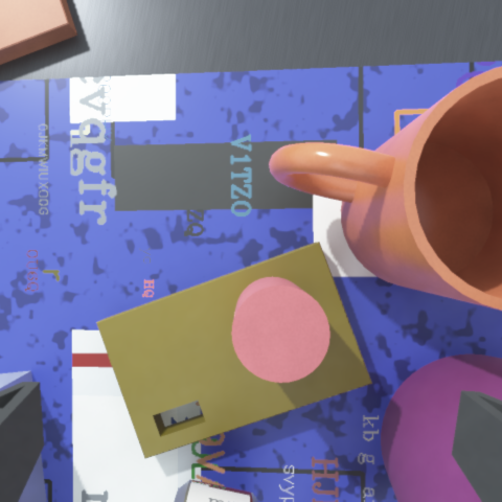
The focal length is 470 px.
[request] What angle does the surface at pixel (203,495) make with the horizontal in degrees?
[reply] 89
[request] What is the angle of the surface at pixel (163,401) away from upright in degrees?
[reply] 90
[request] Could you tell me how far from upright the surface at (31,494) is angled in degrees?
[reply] 0
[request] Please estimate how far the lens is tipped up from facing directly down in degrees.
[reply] 1
